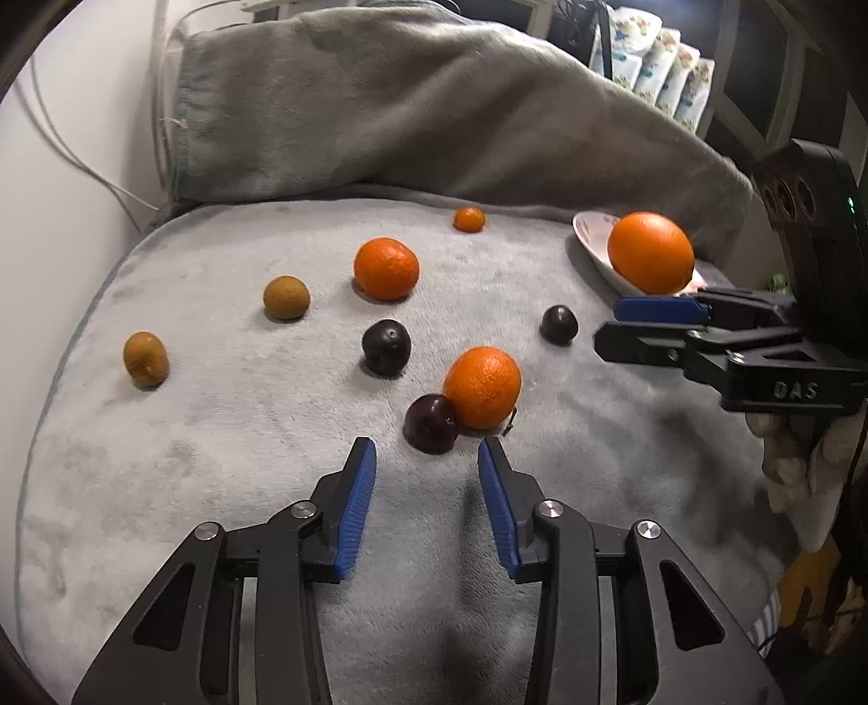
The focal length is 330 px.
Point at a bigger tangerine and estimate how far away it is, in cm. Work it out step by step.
Position in the image: (387, 265)
Endpoints: (358, 251), (412, 287)
Apparent span = √((412 − 358)² + (287 − 251)²) = 65 px
Real span ≈ 4.0 cm
Depth = focal length × real span ÷ apparent span = 330 × 4.0 ÷ 65 = 20.3 cm
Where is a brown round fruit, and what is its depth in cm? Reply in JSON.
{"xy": [287, 297], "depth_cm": 16.9}
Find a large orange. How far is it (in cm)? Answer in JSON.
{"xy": [649, 250], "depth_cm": 19.1}
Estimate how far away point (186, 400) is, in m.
0.132
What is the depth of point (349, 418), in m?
0.145
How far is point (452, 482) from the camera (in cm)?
13.1
